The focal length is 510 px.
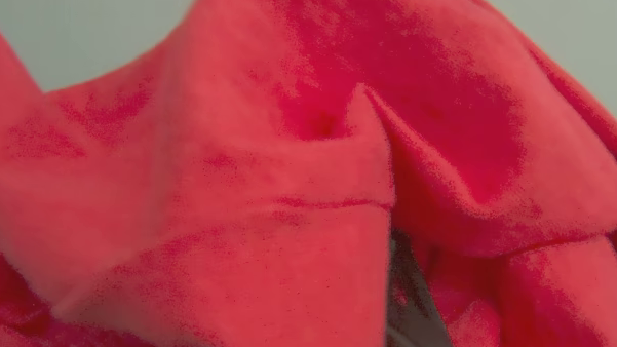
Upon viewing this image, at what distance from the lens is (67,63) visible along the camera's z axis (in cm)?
42.6

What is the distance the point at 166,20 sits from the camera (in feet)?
1.38

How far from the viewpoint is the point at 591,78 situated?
0.58 meters

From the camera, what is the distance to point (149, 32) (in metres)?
0.42
